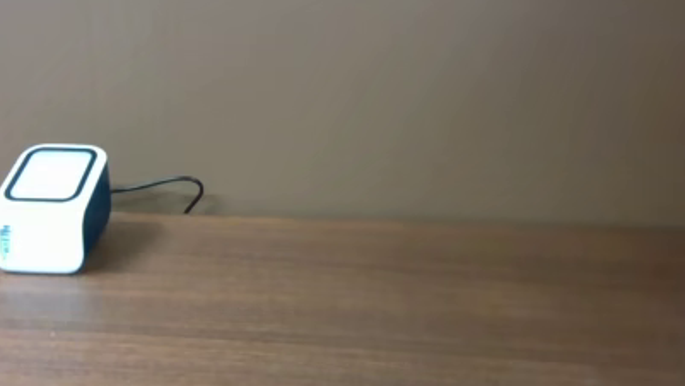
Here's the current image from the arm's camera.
Q: Between the spot at (21, 323) and the spot at (320, 60), which is at greater depth?
A: the spot at (320, 60)
Q: What's the camera's distance to the spot at (561, 320) (m)?
A: around 0.477 m
Q: Find which of the spot at (316, 330) and the spot at (641, 197) lies farther from the camera.
A: the spot at (641, 197)
Q: Find the depth of the spot at (178, 99). (in m)
A: around 0.591 m
